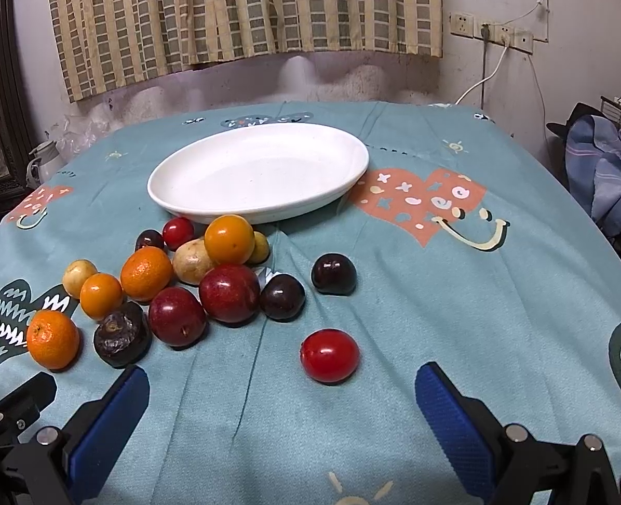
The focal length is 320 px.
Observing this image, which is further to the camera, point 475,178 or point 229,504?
point 475,178

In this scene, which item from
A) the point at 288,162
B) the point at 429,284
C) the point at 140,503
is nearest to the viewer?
the point at 140,503

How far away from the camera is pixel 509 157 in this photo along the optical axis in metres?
0.41

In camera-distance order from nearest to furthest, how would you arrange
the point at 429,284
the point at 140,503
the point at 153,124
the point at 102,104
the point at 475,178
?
the point at 140,503 → the point at 429,284 → the point at 475,178 → the point at 153,124 → the point at 102,104

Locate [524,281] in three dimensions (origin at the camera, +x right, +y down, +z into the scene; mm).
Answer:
(178, 20, 220)

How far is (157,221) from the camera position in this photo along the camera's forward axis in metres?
0.32

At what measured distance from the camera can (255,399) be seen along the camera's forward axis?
0.546 ft

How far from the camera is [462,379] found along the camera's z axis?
0.17m

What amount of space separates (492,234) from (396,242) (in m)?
0.10

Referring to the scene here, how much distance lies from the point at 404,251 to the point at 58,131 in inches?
67.21

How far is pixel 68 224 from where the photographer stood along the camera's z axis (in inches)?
13.34

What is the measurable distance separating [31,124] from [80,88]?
1.635 ft

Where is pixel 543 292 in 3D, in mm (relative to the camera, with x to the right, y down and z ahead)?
(192, 28, 210)

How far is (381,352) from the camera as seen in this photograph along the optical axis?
7.38 inches

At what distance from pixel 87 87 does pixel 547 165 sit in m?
1.94

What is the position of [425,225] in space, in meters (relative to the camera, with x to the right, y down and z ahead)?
(0.106, -0.026, 0.279)

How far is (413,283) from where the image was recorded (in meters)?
0.23

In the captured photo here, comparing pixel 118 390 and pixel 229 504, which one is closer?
pixel 118 390

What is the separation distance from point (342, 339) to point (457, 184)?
247 millimetres

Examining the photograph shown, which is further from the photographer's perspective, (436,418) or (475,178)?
(475,178)

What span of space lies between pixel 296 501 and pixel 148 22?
1.24 metres

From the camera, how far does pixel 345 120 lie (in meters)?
0.52

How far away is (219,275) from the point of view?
203 millimetres
